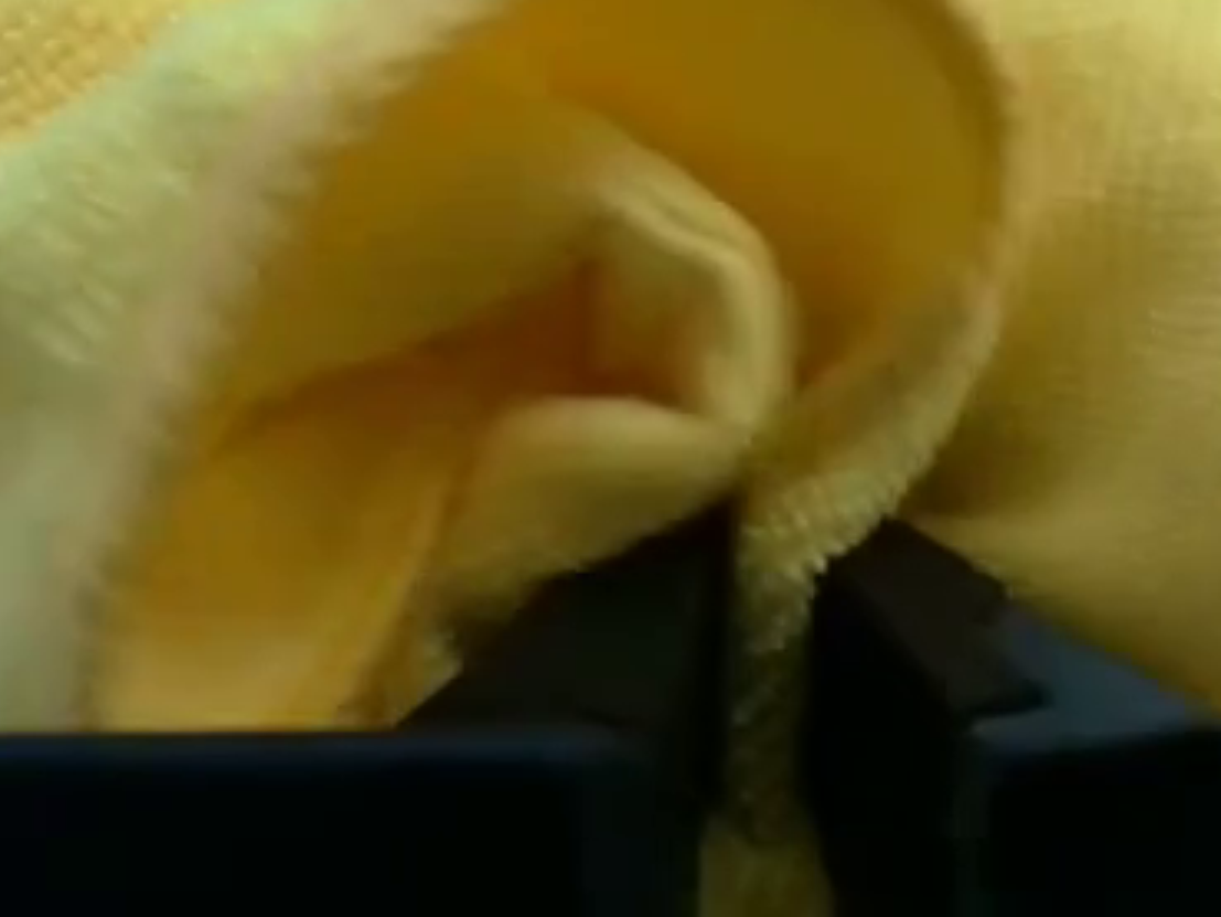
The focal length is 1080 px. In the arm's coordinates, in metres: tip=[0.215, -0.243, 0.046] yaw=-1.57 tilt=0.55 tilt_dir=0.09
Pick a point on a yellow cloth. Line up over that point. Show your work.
Yellow cloth: at (756, 153)
Where the gripper would land: (741, 514)
Gap right in the picture ≈ 0.000 m
Gap up in the picture ≈ 0.027 m
Picture right, in the arm's axes = (cos(yaw), sin(yaw)) = (cos(-1.57), sin(-1.57)) = (0.001, -1.000)
Picture up, in the arm's axes = (-sin(yaw), cos(yaw)) = (1.000, 0.001)
Move = gap right × picture right + gap up × picture up = 0.000 × (0.001, -1.000) + 0.027 × (1.000, 0.001) = (0.027, 0.000) m
New position = tip + move = (0.215, -0.243) + (0.027, 0.000) = (0.242, -0.243) m
Length of the move = √(0.027² + 0.000²) = 0.027 m
Lined up before moving (within 0.02 m)? 0.027 ≥ 0.02, so no
